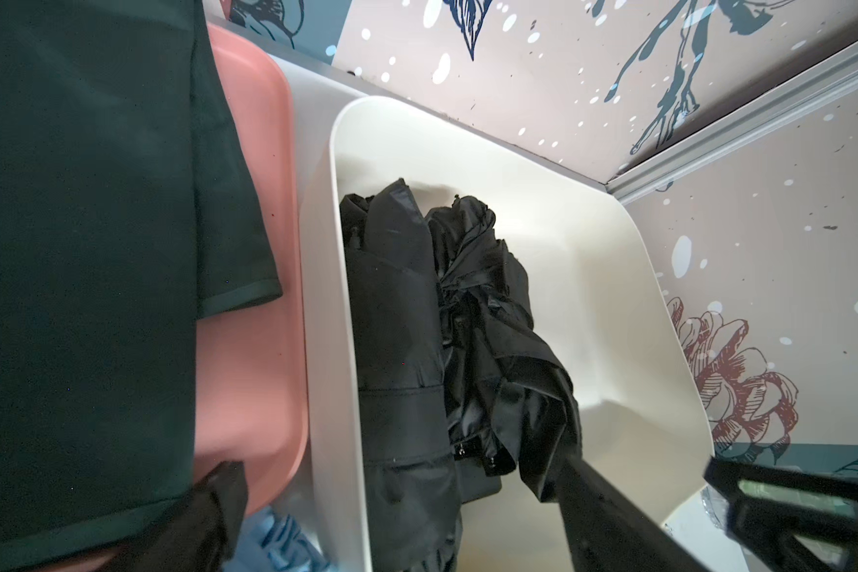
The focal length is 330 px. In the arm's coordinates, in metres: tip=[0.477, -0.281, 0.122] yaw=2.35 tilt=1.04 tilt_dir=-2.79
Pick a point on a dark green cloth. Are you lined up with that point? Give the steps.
Dark green cloth: at (67, 253)
Going straight down, the gripper lands at: (348, 467)
Offset right in the image: about -0.109 m
Offset up in the image: about 0.077 m
Image right, in the arm's axes = (cos(yaw), sin(yaw)) = (cos(2.35), sin(2.35)) = (-0.703, 0.711)
Image up, in the arm's axes = (-sin(yaw), cos(yaw)) = (-0.711, -0.703)
Move = offset right * image right + offset up * image up = -0.109 * (-0.703, 0.711) + 0.077 * (-0.711, -0.703) = (0.022, -0.132) m
New position = tip + move = (0.477, -0.281) + (0.022, -0.132) = (0.499, -0.413) m
Distance to move = sqrt(0.022^2 + (-0.132)^2) = 0.134 m
Lined up (within 0.02 m)? 0.134 >= 0.02, so no
